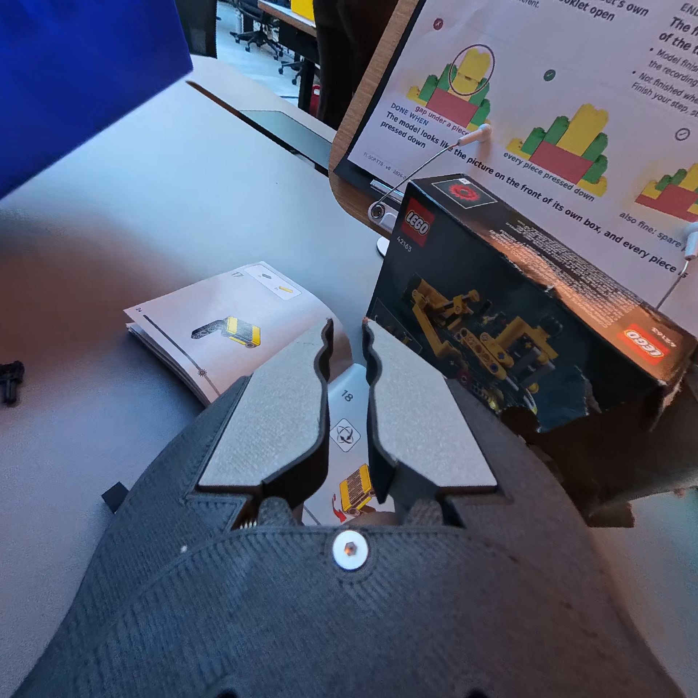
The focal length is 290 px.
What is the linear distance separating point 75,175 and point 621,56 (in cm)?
42.9

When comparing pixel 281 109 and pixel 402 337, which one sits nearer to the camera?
pixel 402 337

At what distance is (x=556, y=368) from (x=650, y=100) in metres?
0.191

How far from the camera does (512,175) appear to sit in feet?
0.688

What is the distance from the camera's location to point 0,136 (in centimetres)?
14.7

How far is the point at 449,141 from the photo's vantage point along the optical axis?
0.721ft

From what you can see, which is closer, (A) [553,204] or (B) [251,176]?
(A) [553,204]

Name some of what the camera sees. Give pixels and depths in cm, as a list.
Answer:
- open instruction booklet [226, 317]: 18.0 cm

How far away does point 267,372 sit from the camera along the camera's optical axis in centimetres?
9.7

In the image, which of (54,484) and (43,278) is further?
(43,278)

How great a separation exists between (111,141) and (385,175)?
317mm

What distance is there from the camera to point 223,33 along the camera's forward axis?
385.7cm

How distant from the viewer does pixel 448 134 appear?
0.219m

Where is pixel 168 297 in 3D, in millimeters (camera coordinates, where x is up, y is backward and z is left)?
(32, -182, 112)

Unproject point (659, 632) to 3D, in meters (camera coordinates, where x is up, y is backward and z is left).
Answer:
(-0.159, -0.164, -0.174)

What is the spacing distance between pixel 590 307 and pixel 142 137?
474 mm

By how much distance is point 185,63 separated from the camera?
19.7 centimetres

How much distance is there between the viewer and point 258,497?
0.205 ft
